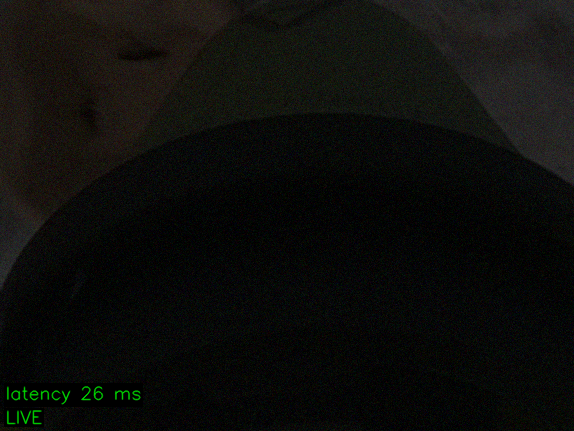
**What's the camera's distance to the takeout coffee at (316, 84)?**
0.101 m.

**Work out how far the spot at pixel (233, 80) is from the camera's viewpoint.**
0.111 m.

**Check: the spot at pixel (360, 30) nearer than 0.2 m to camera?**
Yes.

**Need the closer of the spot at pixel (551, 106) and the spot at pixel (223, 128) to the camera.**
The spot at pixel (223, 128).

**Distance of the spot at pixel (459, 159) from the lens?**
0.078 m.

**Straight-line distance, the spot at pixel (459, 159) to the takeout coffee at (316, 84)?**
0.030 m.

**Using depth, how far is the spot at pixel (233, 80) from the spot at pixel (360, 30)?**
0.031 m.

